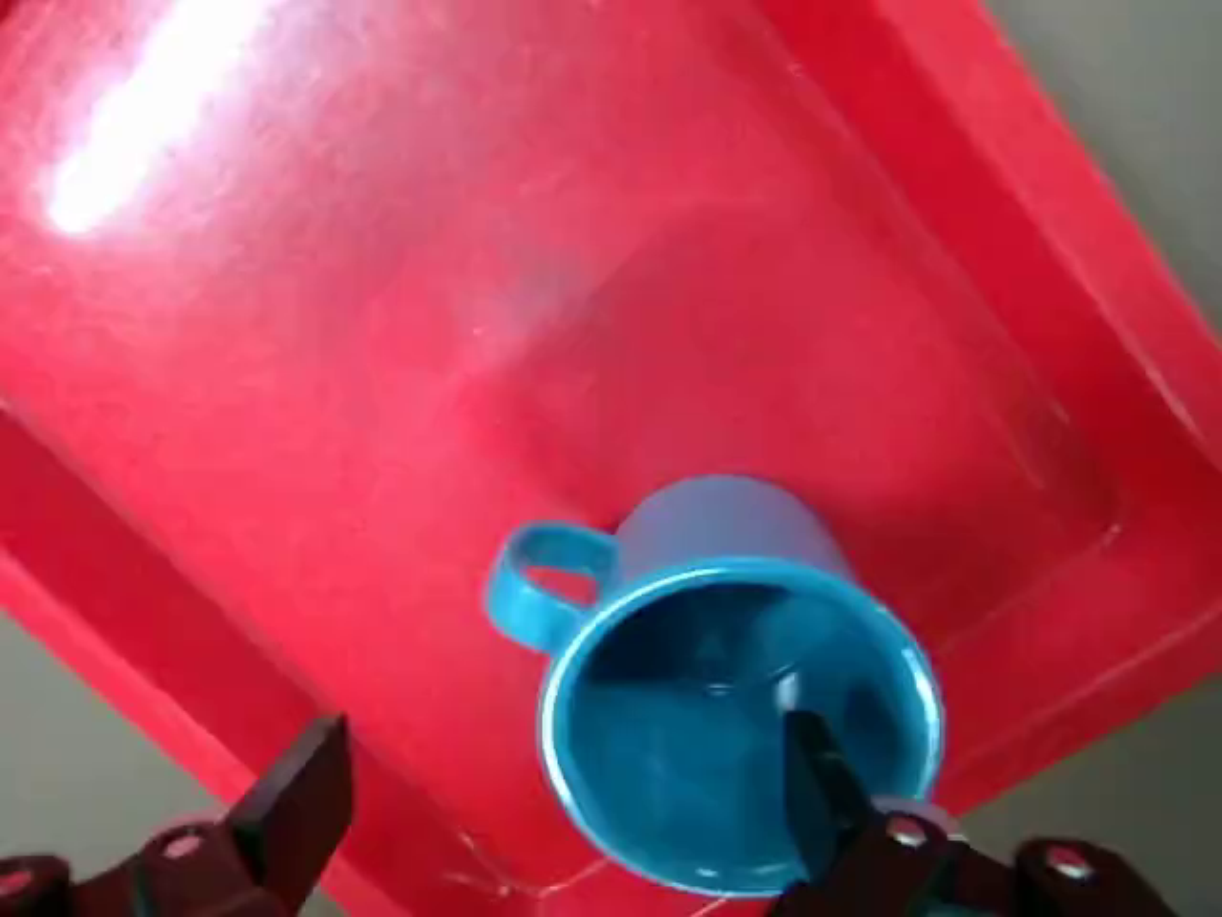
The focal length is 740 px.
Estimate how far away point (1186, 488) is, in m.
0.164
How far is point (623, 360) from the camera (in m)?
0.188
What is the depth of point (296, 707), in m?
0.225
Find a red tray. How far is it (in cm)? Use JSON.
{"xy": [379, 285], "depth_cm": 18.8}
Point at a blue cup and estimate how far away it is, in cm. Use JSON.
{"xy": [732, 619], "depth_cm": 20.3}
